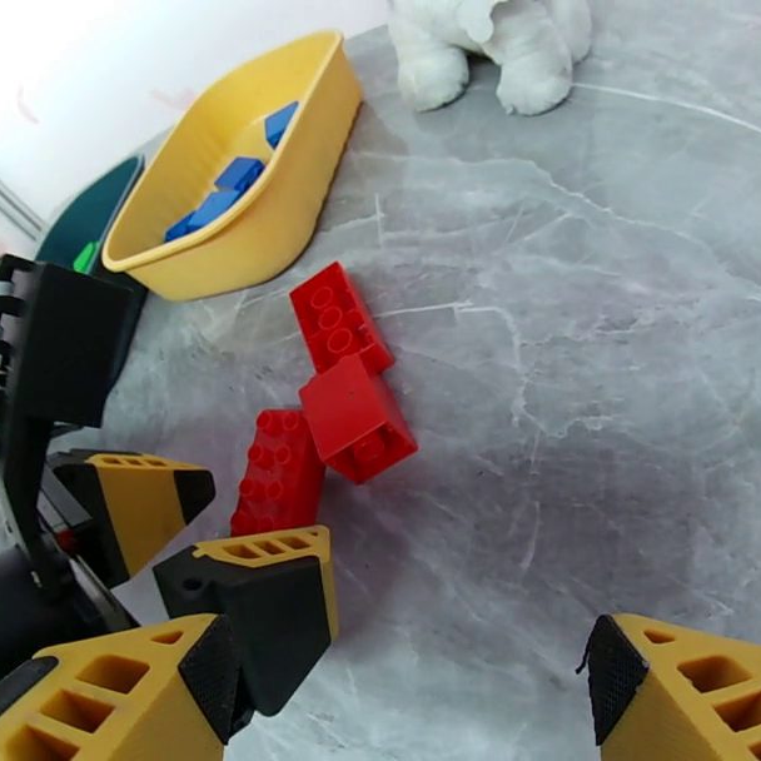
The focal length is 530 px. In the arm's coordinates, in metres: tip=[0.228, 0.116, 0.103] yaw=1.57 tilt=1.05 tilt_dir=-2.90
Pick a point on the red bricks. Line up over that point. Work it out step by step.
Red bricks: pixel (357, 419)
Spot straight below the gripper: (522, 646)
Gap right in the image ~ -0.051 m
Gap up in the image ~ 0.089 m
Image right, in the arm's axes = (cos(yaw), sin(yaw)) = (cos(1.57), sin(1.57)) = (0.001, 1.000)
Image up, in the arm's axes = (-sin(yaw), cos(yaw)) = (-1.000, 0.001)
Move = gap right * image right + gap up * image up = -0.051 * (0.001, 1.000) + 0.089 * (-1.000, 0.001) = (-0.089, -0.051) m
Target = tip + move = (0.228, 0.116) + (-0.089, -0.051) = (0.139, 0.065) m
Distance to move = sqrt((-0.089)**2 + (-0.051)**2) = 0.103 m
Already lined up (within 0.02 m)? 0.103 >= 0.02, so no
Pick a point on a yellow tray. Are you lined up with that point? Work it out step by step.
Yellow tray: pixel (269, 188)
Spot straight below the gripper: (522, 646)
Gap right in the image ~ -0.099 m
Gap up in the image ~ 0.225 m
Image right, in the arm's axes = (cos(yaw), sin(yaw)) = (cos(1.57), sin(1.57)) = (0.001, 1.000)
Image up, in the arm's axes = (-sin(yaw), cos(yaw)) = (-1.000, 0.001)
Move = gap right * image right + gap up * image up = -0.099 * (0.001, 1.000) + 0.225 * (-1.000, 0.001) = (-0.225, -0.099) m
Target = tip + move = (0.228, 0.116) + (-0.225, -0.099) = (0.003, 0.017) m
Distance to move = sqrt((-0.225)**2 + (-0.099)**2) = 0.246 m
Lined up (within 0.02 m)? 0.246 >= 0.02, so no
